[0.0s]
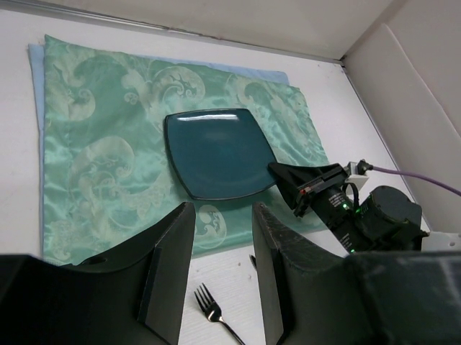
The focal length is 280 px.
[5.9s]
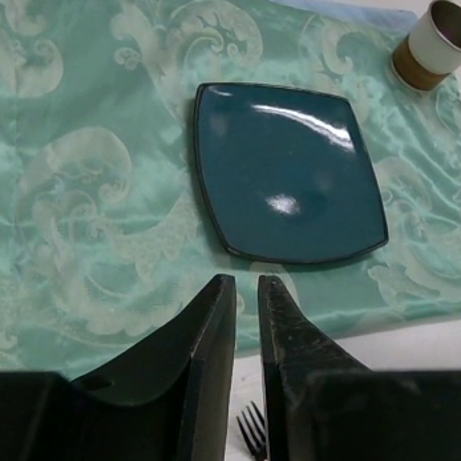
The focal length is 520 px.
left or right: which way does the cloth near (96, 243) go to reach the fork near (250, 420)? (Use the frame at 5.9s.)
Right.
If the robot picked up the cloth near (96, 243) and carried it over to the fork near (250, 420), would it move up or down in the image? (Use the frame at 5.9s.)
Down.
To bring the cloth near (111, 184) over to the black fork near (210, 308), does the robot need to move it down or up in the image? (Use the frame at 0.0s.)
Down.
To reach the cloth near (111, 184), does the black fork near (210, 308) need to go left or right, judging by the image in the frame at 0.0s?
Left.
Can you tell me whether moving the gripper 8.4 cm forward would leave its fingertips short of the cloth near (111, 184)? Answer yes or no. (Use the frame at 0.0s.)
Yes.
